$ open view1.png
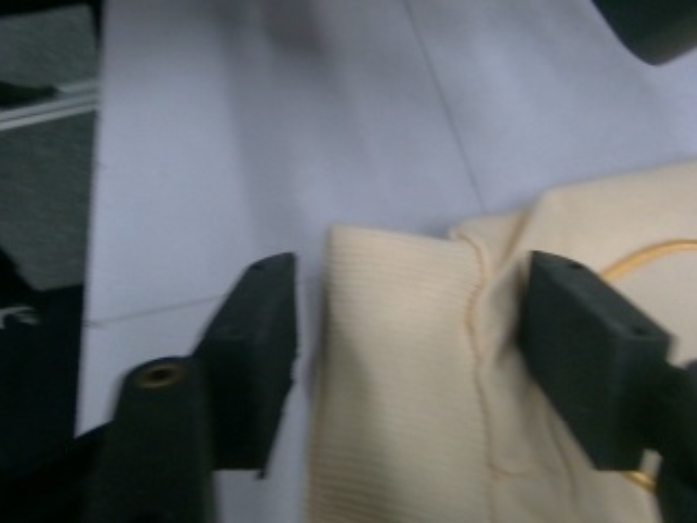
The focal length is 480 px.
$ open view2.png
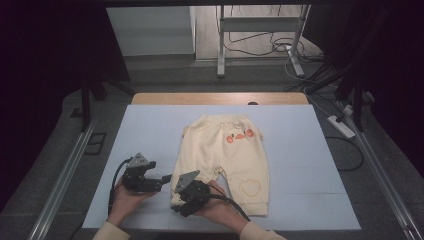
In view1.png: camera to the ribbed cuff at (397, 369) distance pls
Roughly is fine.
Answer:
The camera is 88 mm from the ribbed cuff at (397, 369).
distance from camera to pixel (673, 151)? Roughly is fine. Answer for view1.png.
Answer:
About 131 mm from the camera.
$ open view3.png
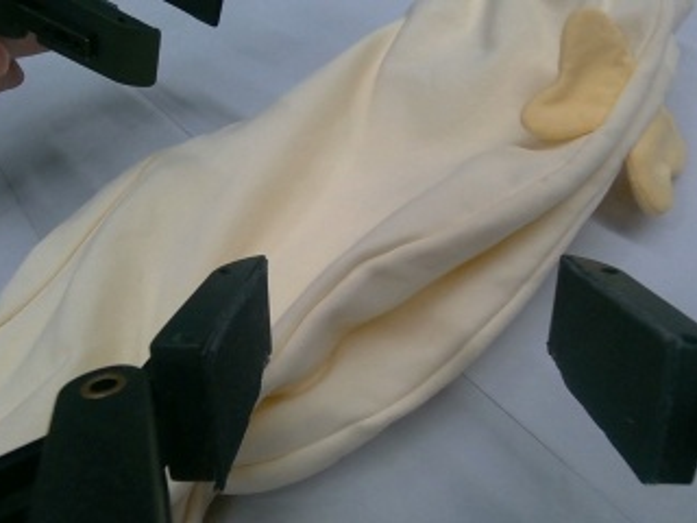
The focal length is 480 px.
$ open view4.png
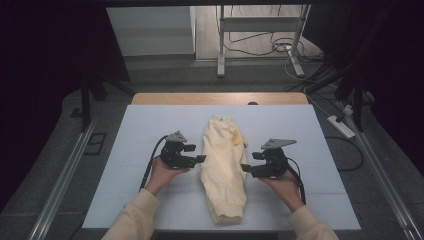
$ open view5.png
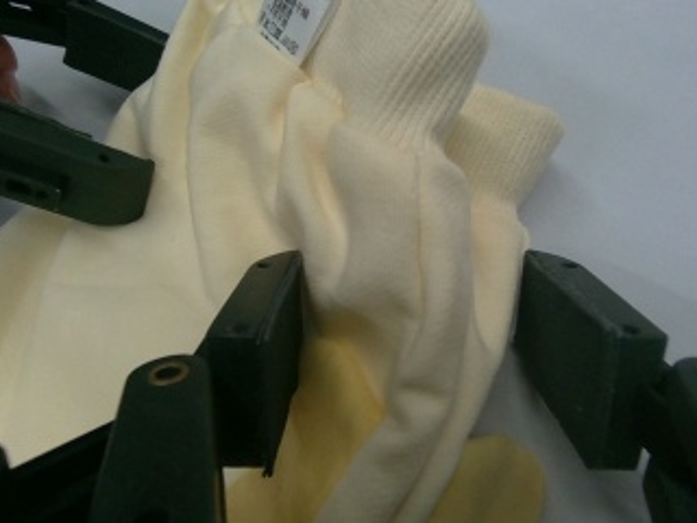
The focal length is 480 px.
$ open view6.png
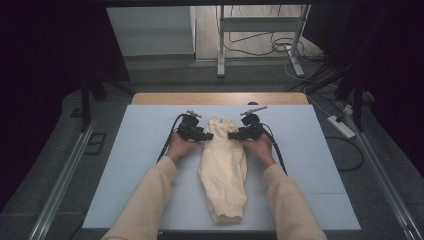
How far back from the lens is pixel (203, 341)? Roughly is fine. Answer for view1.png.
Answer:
Looks like 67 mm.
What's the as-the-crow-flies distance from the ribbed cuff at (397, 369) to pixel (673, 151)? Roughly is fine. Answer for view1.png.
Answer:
Best guess: 107 mm.
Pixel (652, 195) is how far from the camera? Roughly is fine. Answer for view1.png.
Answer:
It's about 121 mm away.
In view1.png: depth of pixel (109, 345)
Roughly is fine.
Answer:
Looks like 119 mm.
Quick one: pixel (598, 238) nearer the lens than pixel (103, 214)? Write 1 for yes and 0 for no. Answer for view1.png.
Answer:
1
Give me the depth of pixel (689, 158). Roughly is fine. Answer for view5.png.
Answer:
Roughly 115 mm from the viewpoint.
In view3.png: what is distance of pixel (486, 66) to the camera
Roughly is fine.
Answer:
I'd say 190 mm.
